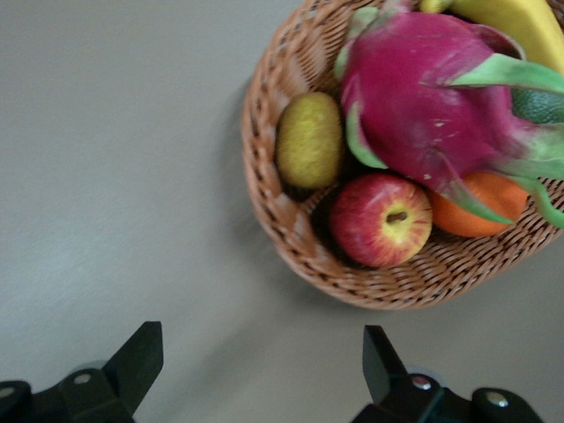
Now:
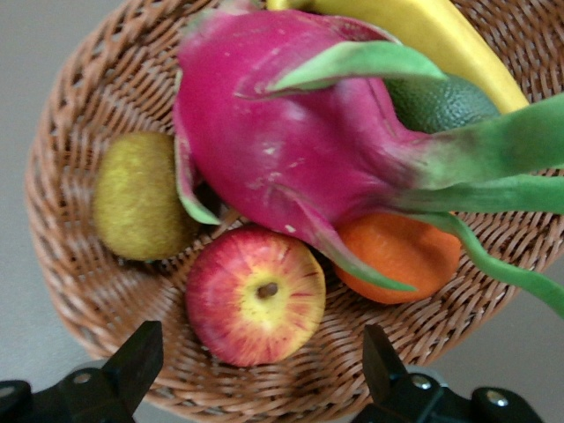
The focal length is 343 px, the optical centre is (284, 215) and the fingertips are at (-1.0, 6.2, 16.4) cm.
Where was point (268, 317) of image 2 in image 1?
[396, 234]
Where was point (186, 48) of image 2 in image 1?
[371, 39]
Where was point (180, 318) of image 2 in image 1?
[311, 231]
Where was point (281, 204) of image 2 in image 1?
[430, 160]
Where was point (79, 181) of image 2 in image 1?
[272, 125]
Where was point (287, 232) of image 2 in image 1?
[421, 179]
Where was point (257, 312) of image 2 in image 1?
[390, 230]
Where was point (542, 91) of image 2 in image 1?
out of view
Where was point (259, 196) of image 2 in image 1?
[417, 153]
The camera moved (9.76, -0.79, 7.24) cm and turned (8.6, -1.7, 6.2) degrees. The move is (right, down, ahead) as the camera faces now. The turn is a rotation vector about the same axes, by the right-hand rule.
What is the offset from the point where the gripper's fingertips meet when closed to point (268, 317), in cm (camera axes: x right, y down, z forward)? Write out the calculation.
Same point in image 1: (396, 234)
Lens distortion: small
With the camera's turn undone = (396, 234) rotated by (-8.6, 1.7, -6.2) degrees = (414, 274)
Disparity in x = 414 - 268 = 146 px
Pixels from centre = 414 - 284 = 130 px
Depth = (focal length · move right - pixels from centre · move ahead) / disparity = (343 · 9.76 - 130 · 7.24) / 146 = (3347.68 - 941.2) / 146 = 2406.48 / 146 = 16.5 cm
Right of the camera = (x - centre x) · depth / focal length = (268 - 284) · 16.5 / 343 = -0.8 cm
Down from the camera = (y - centre y) · depth / focal length = (317 - 215) · 16.5 / 343 = 4.9 cm
From the fingertips = (right, down, depth) - fingertips = (-0.8, 4.9, 16.5) - (-1.0, 6.2, 16.4) = (0.2, -1.3, 0.1) cm
Between the fingers? maybe
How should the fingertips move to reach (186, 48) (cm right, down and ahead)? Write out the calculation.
Same point in image 1: (371, 39)
Lens distortion: small
With the camera's turn undone = (371, 39) rotated by (-8.6, 1.7, -6.2) degrees = (360, 91)
Disparity in x = 360 - 186 = 174 px
Pixels from centre = 360 - 284 = 76 px
Depth = (focal length · move right - pixels from centre · move ahead) / disparity = (343 · 9.76 - 76 · 7.24) / 174 = (3347.68 - 550.24) / 174 = 2797.44 / 174 = 16.1 cm
Right of the camera = (x - centre x) · depth / focal length = (186 - 284) · 16.1 / 343 = -4.6 cm
Down from the camera = (y - centre y) · depth / focal length = (48 - 215) · 16.1 / 343 = -7.8 cm
From the fingertips = (right, down, depth) - fingertips = (-4.6, -7.8, 16.1) - (-1.0, 6.2, 16.4) = (-3.6, -14.0, -0.3) cm
Between the fingers? no
